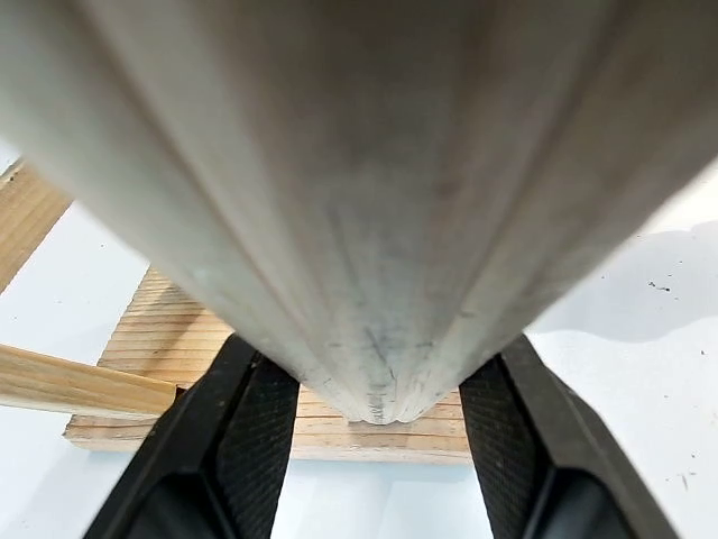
Using depth, how far is the point at (285,354) from the point at (192,329)?
Roughly 155mm in a straight line.
Quick one: depth of the point at (614,325)?
Around 228mm.
Say which is more distant from the camera: the point at (285,354) or the point at (137,312).
That's the point at (137,312).
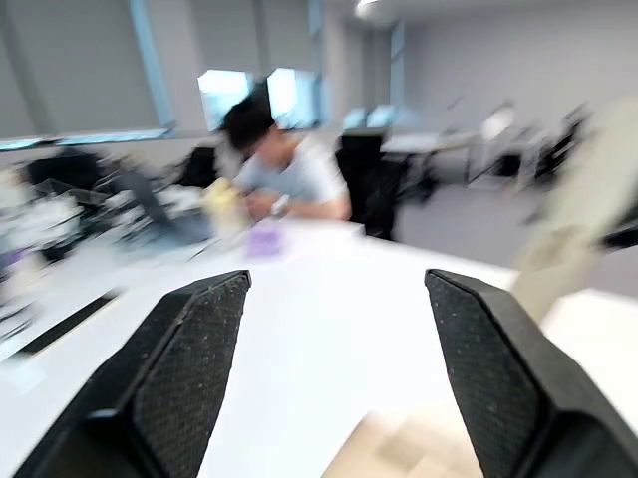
Using depth, how far is the point at (426,457) from the point at (27,322)?
Roughly 743mm in a straight line.
Quick one: depth of the point at (231,307)?
Around 89mm.
Say which is more distant from the camera: the point at (27,322) or the point at (474,309).
That's the point at (27,322).
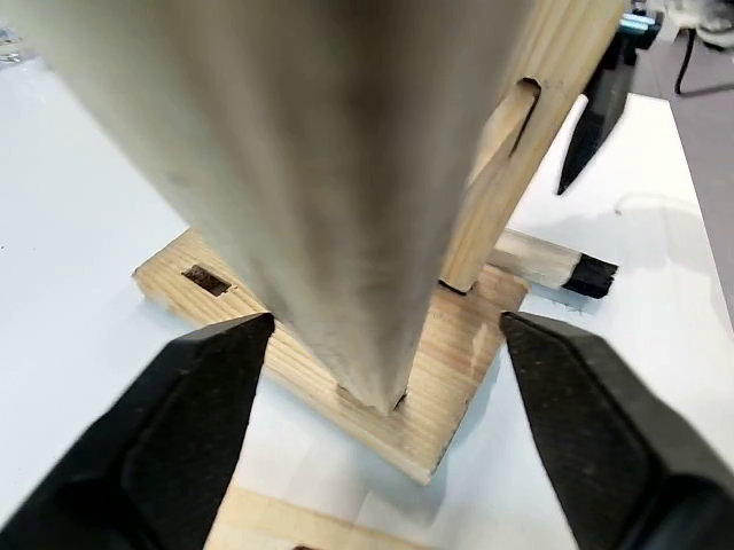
Using depth, how far is the point at (701,243) from the point at (517,343)?
Roughly 366mm in a straight line.
Quick one: depth of the point at (701,243)?
Around 327mm.
Say which is more distant from the camera: the point at (543,54) or the point at (411,432).
That's the point at (411,432).
